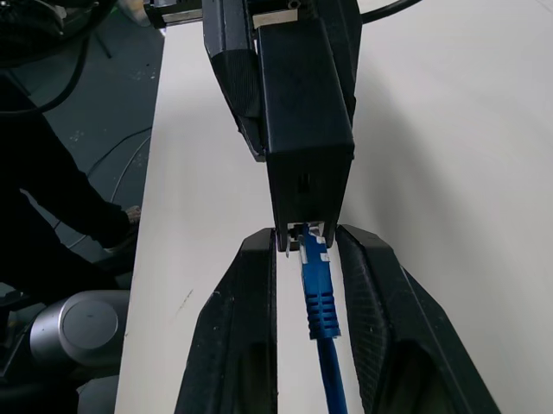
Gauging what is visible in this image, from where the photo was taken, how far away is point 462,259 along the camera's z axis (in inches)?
7.76

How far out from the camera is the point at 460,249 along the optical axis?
0.657 feet

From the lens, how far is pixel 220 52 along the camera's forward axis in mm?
90

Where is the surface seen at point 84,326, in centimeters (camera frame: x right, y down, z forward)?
(-20.0, 12.8, 35.9)

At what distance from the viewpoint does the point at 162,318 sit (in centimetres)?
22.2

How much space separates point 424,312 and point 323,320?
2.7cm

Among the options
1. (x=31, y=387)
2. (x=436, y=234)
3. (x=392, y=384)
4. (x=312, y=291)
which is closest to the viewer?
(x=392, y=384)

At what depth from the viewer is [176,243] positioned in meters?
0.252

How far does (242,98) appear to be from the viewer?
91 millimetres

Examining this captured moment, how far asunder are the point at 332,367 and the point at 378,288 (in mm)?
29

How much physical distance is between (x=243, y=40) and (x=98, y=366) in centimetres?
38.9

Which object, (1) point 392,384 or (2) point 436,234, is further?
(2) point 436,234

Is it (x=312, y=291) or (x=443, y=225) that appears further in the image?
(x=443, y=225)

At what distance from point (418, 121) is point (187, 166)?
0.189m

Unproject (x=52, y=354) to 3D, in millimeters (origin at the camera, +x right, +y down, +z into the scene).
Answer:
(-226, 152, 347)

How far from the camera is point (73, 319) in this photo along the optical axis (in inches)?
14.09

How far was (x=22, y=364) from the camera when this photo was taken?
1.123ft

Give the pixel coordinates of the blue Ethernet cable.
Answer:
(319, 302)
